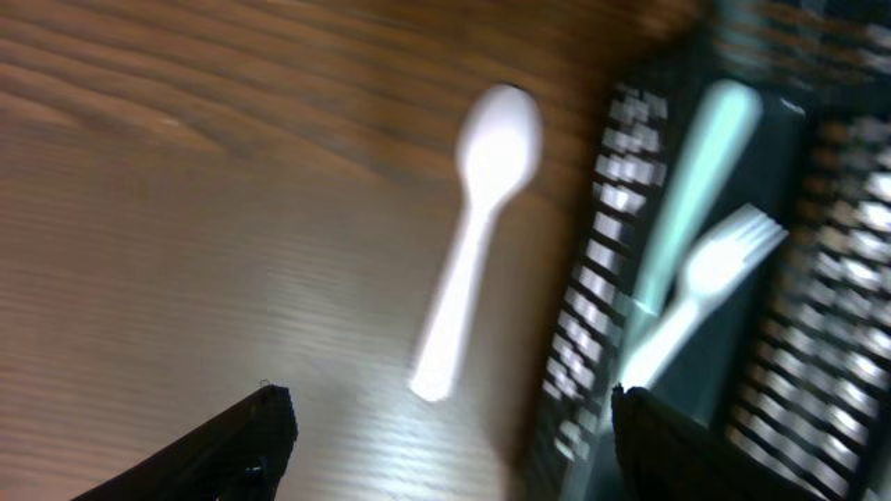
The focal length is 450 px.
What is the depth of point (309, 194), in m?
0.212
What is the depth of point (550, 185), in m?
0.224
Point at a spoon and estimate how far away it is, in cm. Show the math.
Location: (499, 141)
Endpoints: (436, 400), (514, 88)
Size in the image = √((514 − 436)² + (400 − 88)²) = 322 px
Real size ≈ 16.3 cm
Depth = focal length × real size ÷ size in the image = 450 × 16.3 ÷ 322 = 22.8 cm
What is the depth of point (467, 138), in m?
0.214
